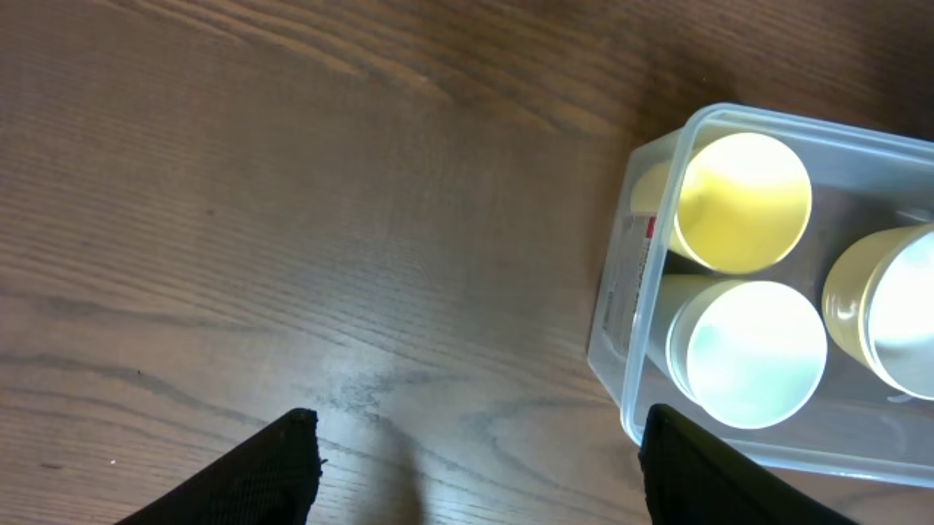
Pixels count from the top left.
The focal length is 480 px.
[INFO] the container seen at (857, 435) lateral side vs the fingertips: Right
[INFO] left/right shift for the yellow cup seen at (745, 201): Right 169mm
[INFO] the yellow cup seen at (745, 201) ahead of fingertips along the gripper's axis: 207mm
[INFO] the container seen at (857, 435) vert. offset from the gripper axis, wrist cam: Down 217mm
[INFO] fingertip plane to the container seen at (857, 435): 207mm
